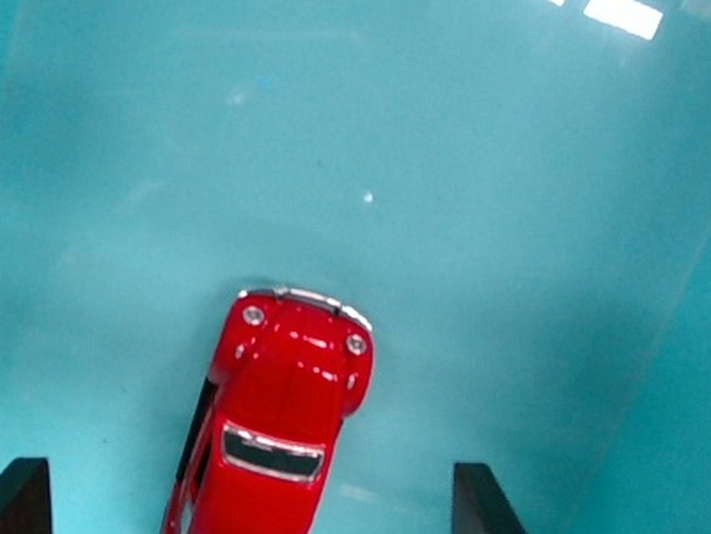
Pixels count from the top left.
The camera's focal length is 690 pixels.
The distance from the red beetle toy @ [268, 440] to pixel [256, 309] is 4 centimetres.
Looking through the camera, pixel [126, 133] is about 19 centimetres away.
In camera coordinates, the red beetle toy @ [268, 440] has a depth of 19 centimetres.
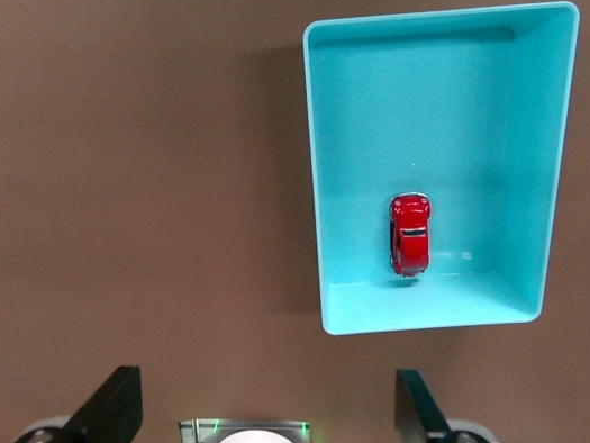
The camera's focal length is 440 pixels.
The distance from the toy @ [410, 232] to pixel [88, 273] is 41 centimetres.
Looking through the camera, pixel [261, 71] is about 49 centimetres away.
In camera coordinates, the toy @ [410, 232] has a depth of 50 centimetres.
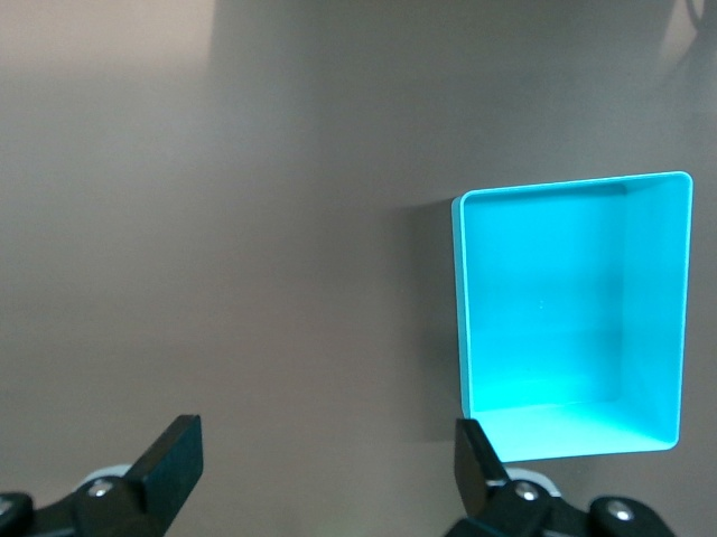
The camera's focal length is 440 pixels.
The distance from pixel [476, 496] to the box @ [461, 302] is 43 centimetres.
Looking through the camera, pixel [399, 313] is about 58 centimetres away.
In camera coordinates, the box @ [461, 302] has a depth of 54 centimetres.
